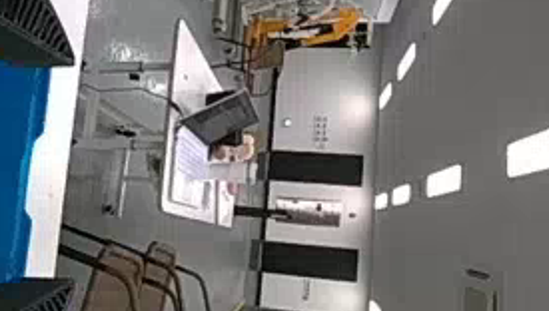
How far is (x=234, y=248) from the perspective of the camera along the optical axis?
24.071 feet

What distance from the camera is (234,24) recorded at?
5472 millimetres

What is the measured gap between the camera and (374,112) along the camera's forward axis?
9.207 m

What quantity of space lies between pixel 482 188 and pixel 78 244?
3.745m

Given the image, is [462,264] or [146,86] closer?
[146,86]

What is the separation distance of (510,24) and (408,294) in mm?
4262

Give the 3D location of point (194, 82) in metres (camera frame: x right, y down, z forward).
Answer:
(-0.282, -0.254, 1.501)

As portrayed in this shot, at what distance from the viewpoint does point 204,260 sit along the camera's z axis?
16.557 feet

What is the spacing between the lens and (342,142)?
30.551 ft

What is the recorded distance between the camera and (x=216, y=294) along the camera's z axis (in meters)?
5.904

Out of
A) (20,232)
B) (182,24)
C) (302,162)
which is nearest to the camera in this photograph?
(20,232)

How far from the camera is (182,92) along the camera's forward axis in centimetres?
136.1

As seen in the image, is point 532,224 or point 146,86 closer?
point 146,86

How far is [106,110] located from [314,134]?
7.193 metres

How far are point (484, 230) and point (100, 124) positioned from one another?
3599 mm

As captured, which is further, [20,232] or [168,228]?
[168,228]

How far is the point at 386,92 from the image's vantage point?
918.0 centimetres

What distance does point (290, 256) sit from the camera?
9.987m

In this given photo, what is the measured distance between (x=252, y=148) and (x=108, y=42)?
99.8cm

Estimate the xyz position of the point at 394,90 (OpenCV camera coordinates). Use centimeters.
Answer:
(232.0, -127.2, 889.1)

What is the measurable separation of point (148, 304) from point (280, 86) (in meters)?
7.715

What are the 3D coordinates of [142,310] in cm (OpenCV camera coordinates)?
(-60.3, 70.9, 190.3)

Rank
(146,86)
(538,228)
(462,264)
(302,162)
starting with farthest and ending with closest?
(302,162), (462,264), (538,228), (146,86)
